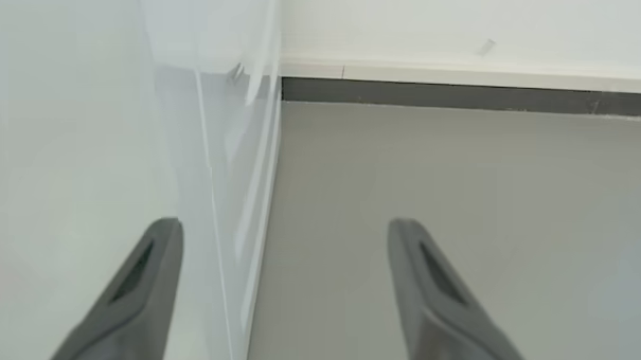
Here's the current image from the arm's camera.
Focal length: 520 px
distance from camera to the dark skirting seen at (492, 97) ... 0.850 m.
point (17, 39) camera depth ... 0.170 m.
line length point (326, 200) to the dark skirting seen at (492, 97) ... 0.336 m.
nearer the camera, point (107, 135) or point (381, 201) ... Point (107, 135).
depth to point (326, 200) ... 0.704 m.
